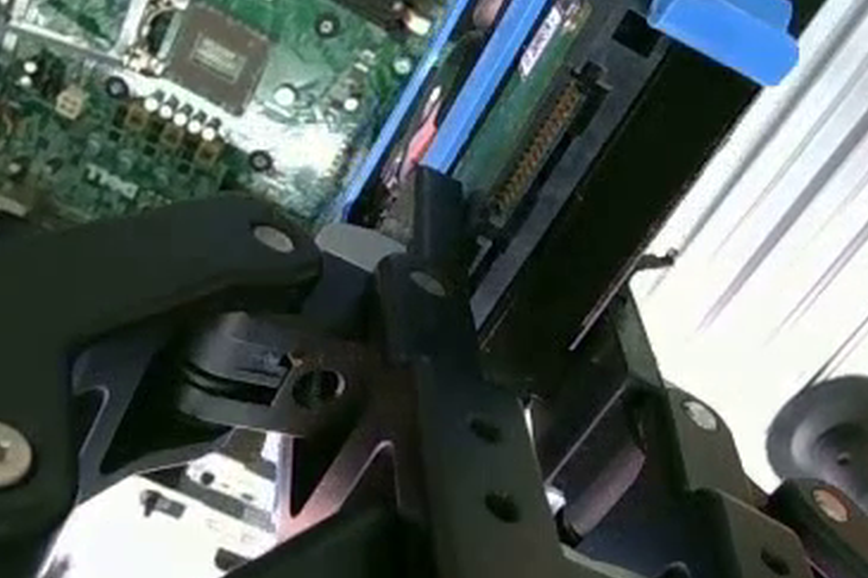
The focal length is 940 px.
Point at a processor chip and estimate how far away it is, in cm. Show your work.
Location: (217, 60)
Edge pixels: (178, 36), (259, 81)
Apparent size = √((259 − 178)² + (81 − 36)²) = 93 px
True size ≈ 4.1 cm
Distance from the camera = focal length × true size / apparent size = 940 × 4.1 / 93 = 41.4 cm
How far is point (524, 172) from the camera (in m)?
0.13
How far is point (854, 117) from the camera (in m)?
0.47
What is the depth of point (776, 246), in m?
0.50
